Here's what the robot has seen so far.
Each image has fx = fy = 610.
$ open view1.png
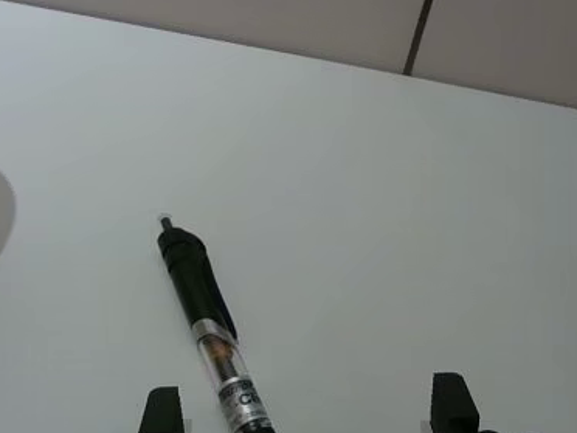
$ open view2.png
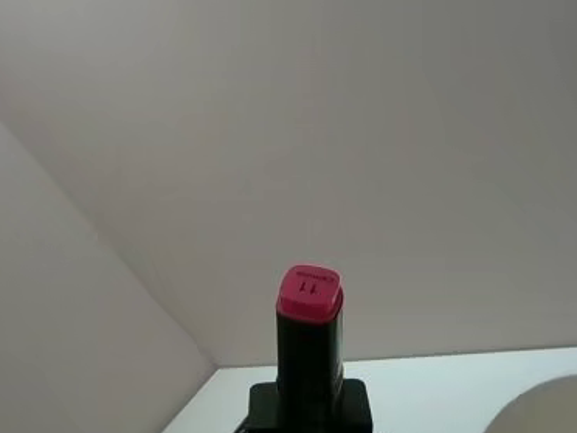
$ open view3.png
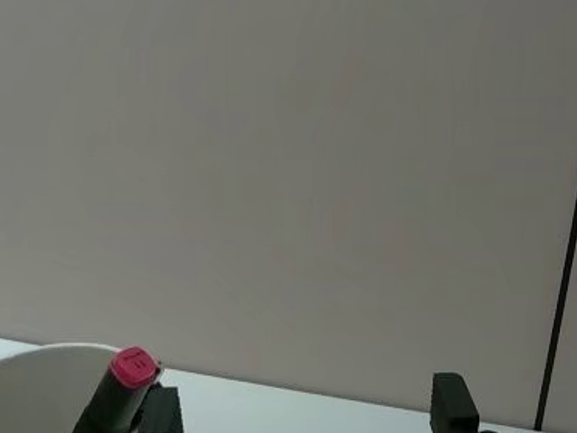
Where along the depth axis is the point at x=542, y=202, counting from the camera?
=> 35.1 centimeters
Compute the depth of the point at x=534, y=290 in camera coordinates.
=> 37.2 centimeters
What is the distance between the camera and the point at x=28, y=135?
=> 43.2 centimeters
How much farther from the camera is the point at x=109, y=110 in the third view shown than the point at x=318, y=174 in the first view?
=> 10.8 centimeters
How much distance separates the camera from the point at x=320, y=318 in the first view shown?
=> 24.1 centimeters
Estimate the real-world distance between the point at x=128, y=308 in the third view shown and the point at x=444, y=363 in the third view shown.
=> 23.5 centimeters
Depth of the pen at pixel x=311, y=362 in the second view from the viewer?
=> 14.5 centimeters
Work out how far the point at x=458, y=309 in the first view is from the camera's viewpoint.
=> 25.4 centimeters
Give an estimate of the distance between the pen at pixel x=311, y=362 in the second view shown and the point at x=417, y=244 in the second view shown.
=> 42.0 centimeters
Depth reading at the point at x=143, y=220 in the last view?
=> 43.2 centimeters
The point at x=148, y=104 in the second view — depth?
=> 64.2 centimeters
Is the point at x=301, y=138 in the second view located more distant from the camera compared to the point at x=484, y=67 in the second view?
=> yes
